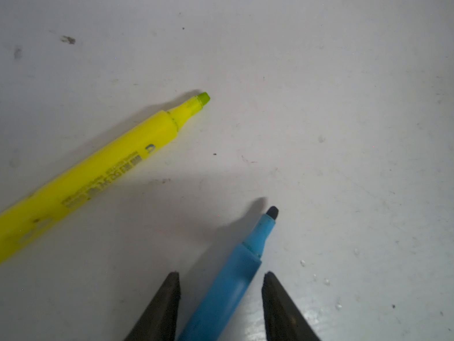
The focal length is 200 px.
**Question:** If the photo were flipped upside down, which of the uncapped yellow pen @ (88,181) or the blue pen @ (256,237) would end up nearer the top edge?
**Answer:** The blue pen

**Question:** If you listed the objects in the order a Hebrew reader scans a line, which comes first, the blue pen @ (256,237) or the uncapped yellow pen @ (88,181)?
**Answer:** The blue pen

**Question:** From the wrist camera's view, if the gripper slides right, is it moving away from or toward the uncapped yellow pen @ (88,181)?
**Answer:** Away from

